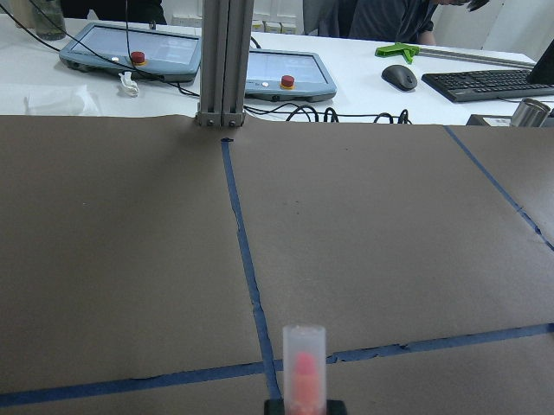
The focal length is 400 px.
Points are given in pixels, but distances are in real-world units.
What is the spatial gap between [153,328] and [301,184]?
0.268m

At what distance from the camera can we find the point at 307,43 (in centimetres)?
121.6

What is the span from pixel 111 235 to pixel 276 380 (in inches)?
8.90

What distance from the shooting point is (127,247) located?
413 mm

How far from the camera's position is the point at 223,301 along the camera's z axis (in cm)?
38.3

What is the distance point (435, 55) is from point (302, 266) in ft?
3.792

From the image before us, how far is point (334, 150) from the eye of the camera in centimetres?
60.7

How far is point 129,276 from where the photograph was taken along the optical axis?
0.388 metres

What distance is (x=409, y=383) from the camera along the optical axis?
0.350 metres

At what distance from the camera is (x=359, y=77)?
1.087m

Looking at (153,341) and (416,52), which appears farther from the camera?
(416,52)

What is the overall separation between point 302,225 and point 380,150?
0.227 meters

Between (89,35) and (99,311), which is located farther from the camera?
(89,35)

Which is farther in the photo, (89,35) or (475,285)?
(89,35)

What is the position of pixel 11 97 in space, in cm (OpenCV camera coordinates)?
(-50.7, -21.5, 76.4)

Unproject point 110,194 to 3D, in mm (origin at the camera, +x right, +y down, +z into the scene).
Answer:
(-194, -18, 466)

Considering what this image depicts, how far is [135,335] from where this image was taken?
0.345 metres

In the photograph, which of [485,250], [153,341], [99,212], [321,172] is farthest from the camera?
[321,172]

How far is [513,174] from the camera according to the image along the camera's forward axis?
2.091ft

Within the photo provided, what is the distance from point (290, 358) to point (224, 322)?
0.216m

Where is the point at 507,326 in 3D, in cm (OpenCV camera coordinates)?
(23.7, 12.0, 41.4)

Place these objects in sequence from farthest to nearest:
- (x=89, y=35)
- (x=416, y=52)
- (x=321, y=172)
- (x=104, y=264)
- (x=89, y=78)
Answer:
(x=416, y=52), (x=89, y=35), (x=89, y=78), (x=321, y=172), (x=104, y=264)

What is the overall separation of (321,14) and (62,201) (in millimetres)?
1439
